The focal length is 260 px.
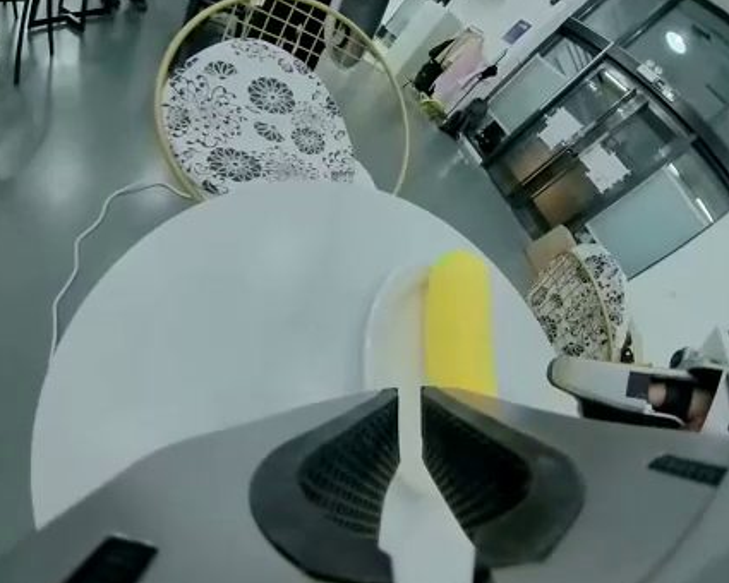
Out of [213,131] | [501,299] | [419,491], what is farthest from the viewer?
[213,131]

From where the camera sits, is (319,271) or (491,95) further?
(491,95)

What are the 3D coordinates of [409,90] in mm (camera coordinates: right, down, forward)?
(656, -3391, 3577)

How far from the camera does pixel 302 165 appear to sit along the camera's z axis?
1.644 ft

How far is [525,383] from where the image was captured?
0.858 ft

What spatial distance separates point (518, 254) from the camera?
8.614ft

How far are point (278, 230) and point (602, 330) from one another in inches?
26.32

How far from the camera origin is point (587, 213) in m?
2.541

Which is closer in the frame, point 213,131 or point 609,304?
point 213,131

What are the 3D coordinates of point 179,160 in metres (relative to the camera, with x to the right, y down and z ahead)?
(-0.283, -0.186, 0.326)

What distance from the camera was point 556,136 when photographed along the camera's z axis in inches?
105.56

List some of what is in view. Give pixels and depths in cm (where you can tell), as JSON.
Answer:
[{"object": "corn", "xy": [457, 323]}, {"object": "plate", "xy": [386, 326], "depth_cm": 20.2}]

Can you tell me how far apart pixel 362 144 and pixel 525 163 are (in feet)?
8.885

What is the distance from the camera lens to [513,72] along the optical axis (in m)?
2.914

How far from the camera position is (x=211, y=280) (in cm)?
14.2

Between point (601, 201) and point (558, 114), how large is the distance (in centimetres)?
148.2

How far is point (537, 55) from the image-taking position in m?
2.591

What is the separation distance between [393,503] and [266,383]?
106 mm
